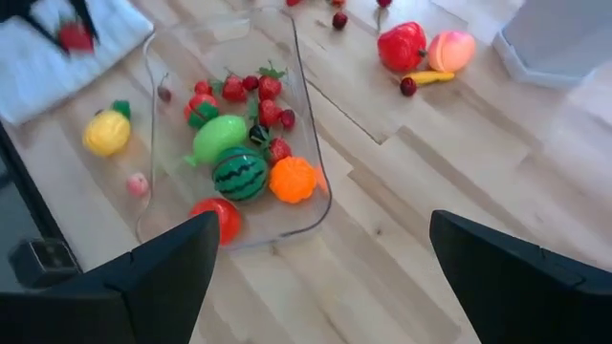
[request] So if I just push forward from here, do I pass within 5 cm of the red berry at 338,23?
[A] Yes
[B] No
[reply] [B]
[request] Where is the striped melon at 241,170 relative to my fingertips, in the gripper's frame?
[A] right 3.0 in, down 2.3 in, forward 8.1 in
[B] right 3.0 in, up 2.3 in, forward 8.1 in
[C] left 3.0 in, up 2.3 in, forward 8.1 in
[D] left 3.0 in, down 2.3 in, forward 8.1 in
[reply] [D]
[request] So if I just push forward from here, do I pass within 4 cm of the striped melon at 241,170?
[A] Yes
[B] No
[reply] [B]
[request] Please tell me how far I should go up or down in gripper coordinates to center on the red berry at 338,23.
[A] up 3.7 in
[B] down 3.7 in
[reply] [A]
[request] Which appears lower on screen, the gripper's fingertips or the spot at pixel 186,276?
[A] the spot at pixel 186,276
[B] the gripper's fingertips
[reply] [A]
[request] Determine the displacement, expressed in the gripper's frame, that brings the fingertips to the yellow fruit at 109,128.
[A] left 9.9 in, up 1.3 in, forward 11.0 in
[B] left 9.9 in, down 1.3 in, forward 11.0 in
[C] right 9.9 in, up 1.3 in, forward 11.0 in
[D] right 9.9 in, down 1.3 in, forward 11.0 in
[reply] [B]
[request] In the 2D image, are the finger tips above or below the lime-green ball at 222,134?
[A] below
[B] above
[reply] [A]
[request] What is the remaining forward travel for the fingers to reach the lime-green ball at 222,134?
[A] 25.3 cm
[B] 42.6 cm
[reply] [A]
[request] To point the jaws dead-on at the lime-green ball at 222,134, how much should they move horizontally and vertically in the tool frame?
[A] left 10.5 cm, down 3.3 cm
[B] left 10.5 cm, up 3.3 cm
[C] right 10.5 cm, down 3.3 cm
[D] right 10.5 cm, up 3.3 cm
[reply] [A]
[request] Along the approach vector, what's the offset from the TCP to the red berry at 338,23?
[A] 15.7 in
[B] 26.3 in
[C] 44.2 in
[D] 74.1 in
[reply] [A]
